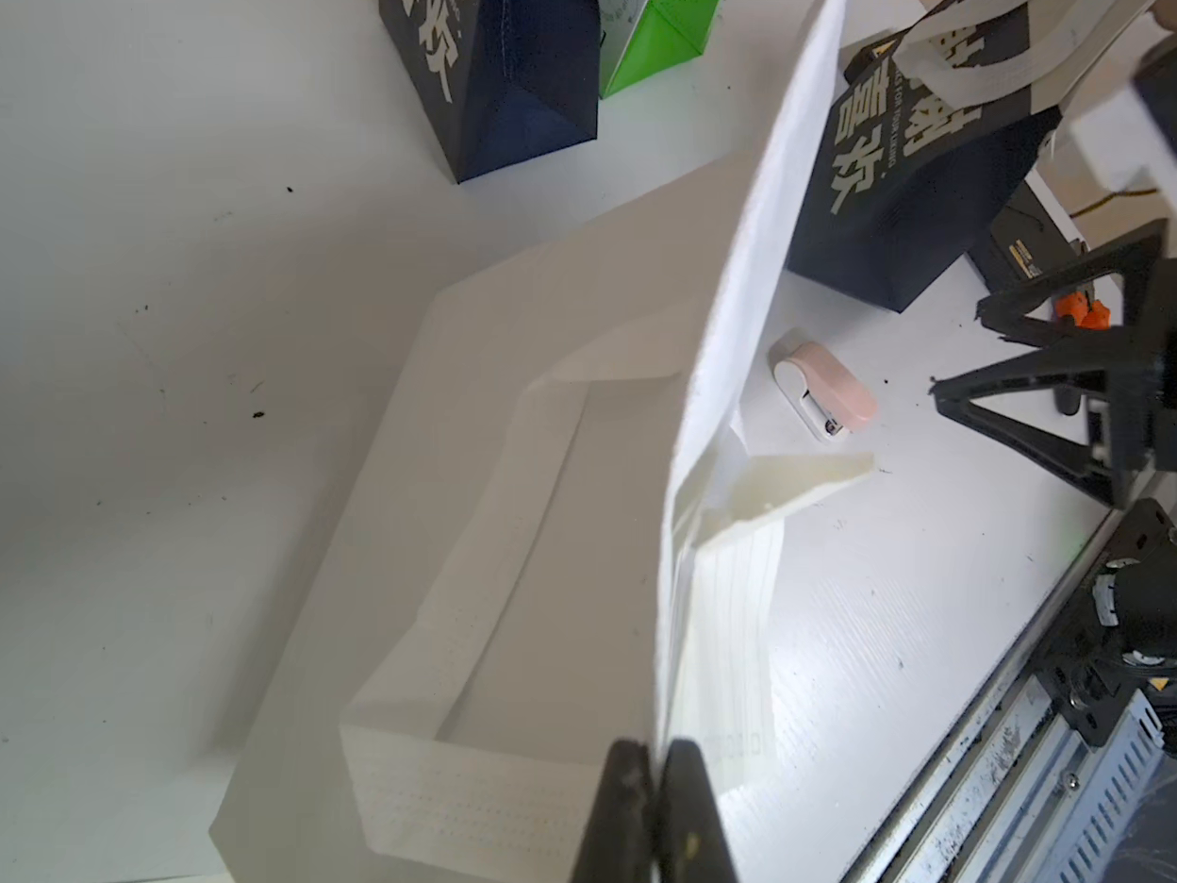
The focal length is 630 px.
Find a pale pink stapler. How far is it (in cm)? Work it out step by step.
Location: (831, 400)
Endpoints: (793, 351), (855, 429)
Size in pixels = √((855 - 793)² + (429 - 351)²) = 100 px
Real size ≈ 6.3 cm
Distance = focal length · real size / size in pixels = 630 · 6.3 / 100 = 39.7 cm
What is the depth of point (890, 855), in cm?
36.0
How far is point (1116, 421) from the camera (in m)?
0.249
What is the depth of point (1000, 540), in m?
0.455
